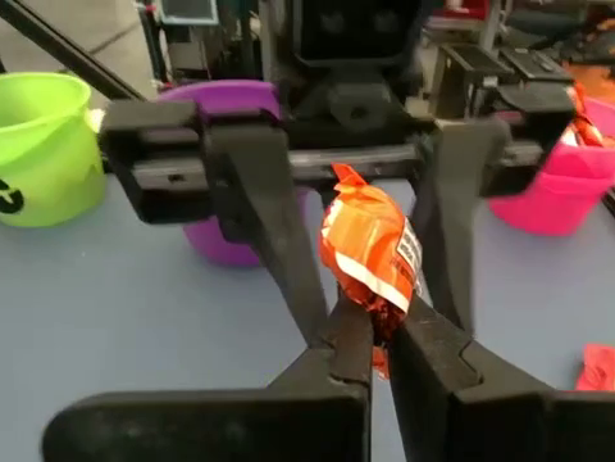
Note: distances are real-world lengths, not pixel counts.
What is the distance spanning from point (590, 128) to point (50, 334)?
511 mm

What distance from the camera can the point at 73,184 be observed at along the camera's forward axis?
44.8cm

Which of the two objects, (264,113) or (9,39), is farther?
(9,39)

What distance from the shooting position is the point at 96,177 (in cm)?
48.0

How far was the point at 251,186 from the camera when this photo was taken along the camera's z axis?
139mm

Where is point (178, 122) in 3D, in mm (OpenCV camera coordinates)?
(-43, -36, 143)

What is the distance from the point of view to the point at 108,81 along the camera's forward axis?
0.467 metres

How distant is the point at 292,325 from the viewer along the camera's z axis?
0.351 meters

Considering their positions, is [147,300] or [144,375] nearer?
[144,375]

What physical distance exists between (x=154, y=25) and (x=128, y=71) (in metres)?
0.832

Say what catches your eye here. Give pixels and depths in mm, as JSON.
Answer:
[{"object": "orange candy wrapper", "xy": [369, 254], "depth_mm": 91}]

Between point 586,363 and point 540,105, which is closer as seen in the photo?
point 540,105

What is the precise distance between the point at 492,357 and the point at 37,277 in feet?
1.421

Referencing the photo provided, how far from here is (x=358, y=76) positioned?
0.161 meters

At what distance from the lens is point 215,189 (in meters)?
0.151

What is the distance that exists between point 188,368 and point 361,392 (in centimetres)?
29.5

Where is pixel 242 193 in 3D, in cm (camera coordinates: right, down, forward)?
(-2.1, -1.3, 14.3)

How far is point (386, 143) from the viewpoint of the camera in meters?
0.167
